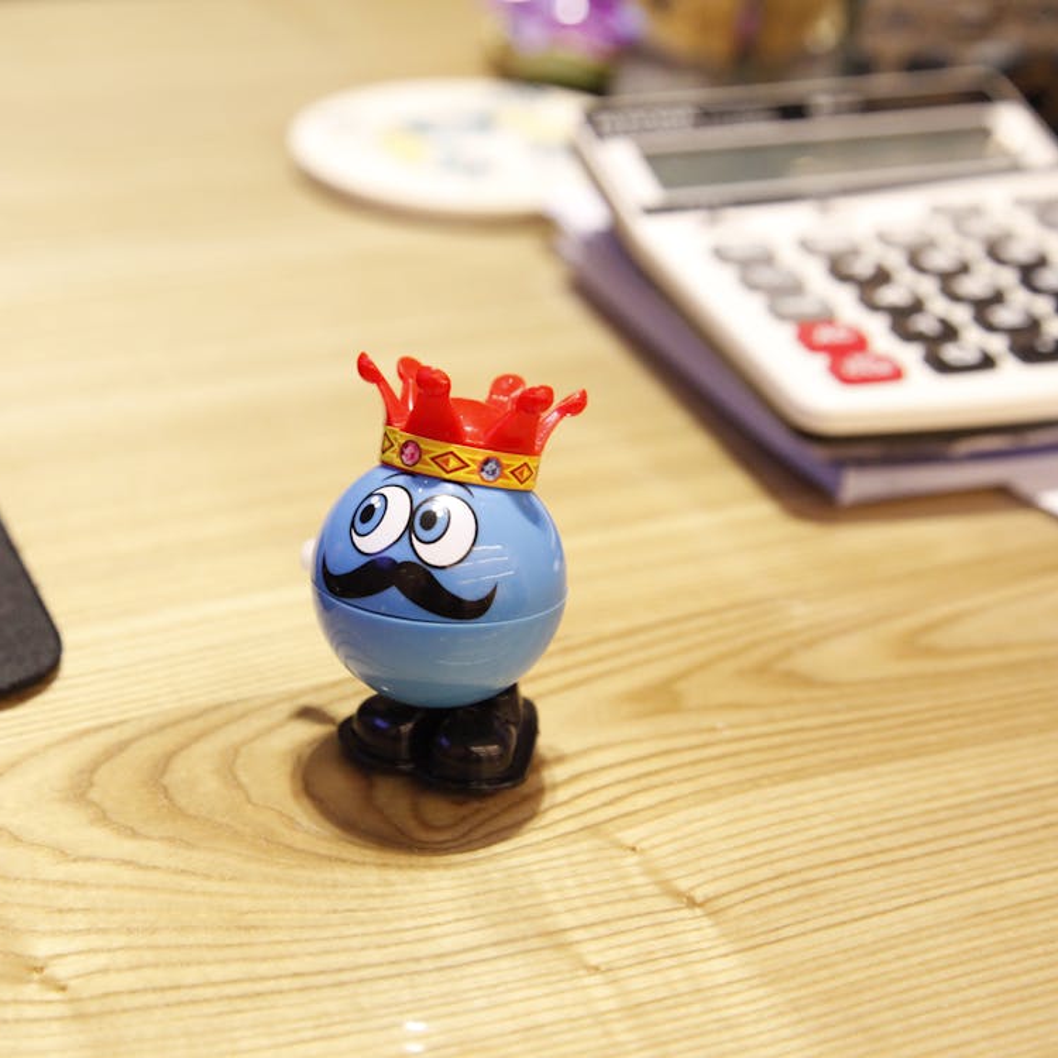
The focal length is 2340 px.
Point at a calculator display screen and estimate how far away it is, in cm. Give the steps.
Pixel: (824, 157)
Endpoints: (652, 169), (998, 144)
Span in the image = √((998 - 652)² + (169 - 144)²) = 347 px
Real span ≈ 10.0 cm
Distance from the camera = focal length · real span / span in the image = 2340 · 10.0 / 347 = 67.4 cm
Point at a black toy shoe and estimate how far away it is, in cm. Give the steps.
Pixel: (481, 746)
Endpoints: (421, 779), (535, 714)
Span in the image = √((535 - 421)² + (779 - 714)²) = 131 px
Real span ≈ 2.6 cm
Distance from the camera = focal length · real span / span in the image = 2340 · 2.6 / 131 = 46.4 cm
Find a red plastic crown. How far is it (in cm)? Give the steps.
Pixel: (467, 425)
Endpoints: (360, 377), (548, 438)
Span in the image = √((548 - 360)² + (438 - 377)²) = 198 px
Real span ≈ 3.7 cm
Distance from the camera = focal length · real span / span in the image = 2340 · 3.7 / 198 = 43.7 cm
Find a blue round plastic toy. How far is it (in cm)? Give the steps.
Pixel: (446, 579)
Endpoints: (433, 782), (446, 377)
Span in the image = √((446 - 433)² + (782 - 377)²) = 405 px
Real span ≈ 7.6 cm
Distance from the camera = focal length · real span / span in the image = 2340 · 7.6 / 405 = 43.9 cm
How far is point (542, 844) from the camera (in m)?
0.461
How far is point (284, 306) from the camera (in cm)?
67.1
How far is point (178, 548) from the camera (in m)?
0.548
